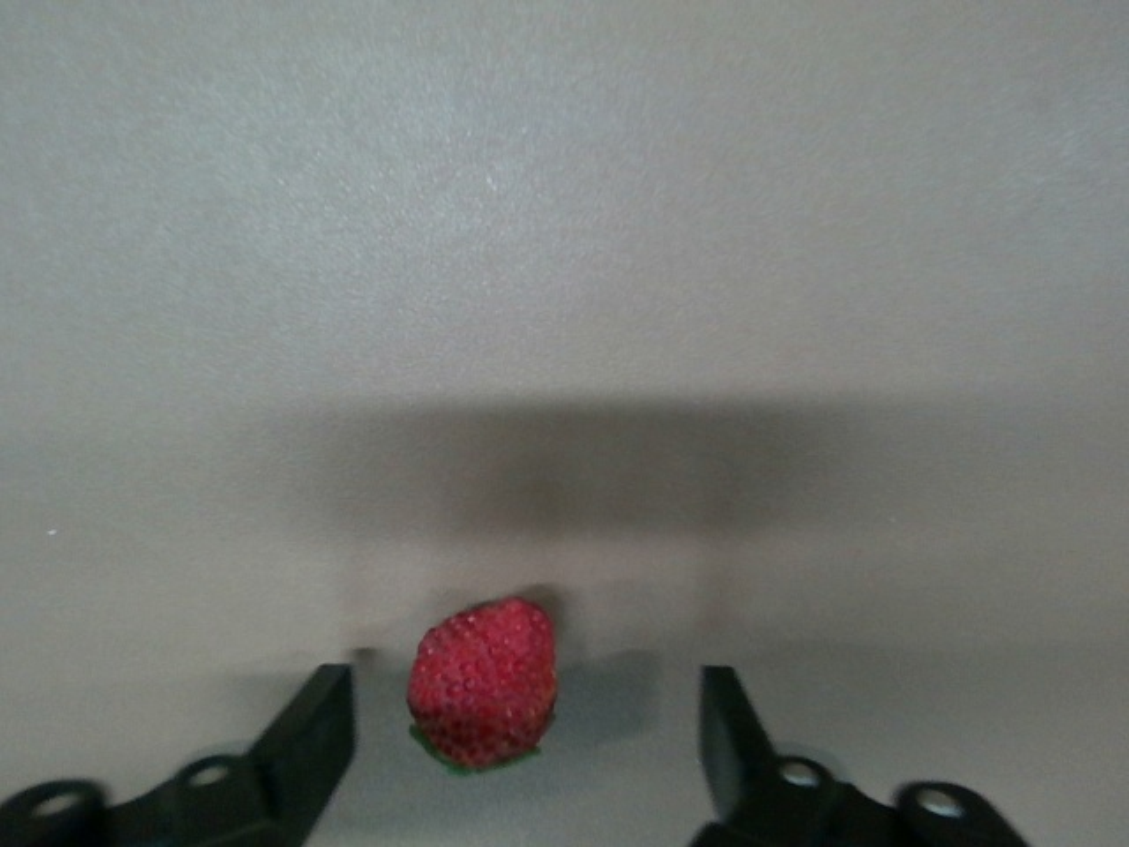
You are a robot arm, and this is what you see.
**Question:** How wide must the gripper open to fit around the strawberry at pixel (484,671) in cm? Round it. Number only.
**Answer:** 3

